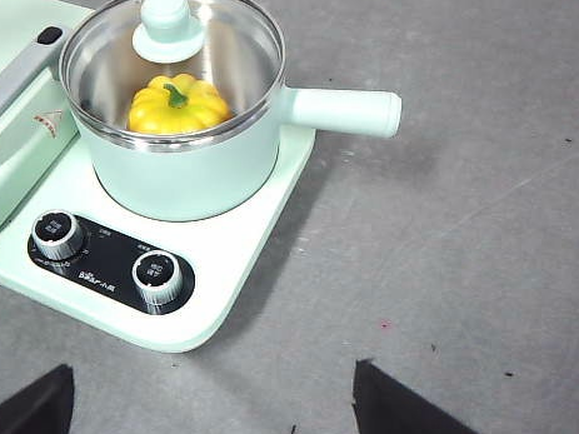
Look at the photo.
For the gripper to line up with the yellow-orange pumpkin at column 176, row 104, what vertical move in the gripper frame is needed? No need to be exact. Just 2 centimeters up.
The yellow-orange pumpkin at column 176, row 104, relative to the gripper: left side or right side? Left, I think.
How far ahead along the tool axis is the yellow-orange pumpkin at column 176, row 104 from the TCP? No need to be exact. That'd be 33 centimeters.
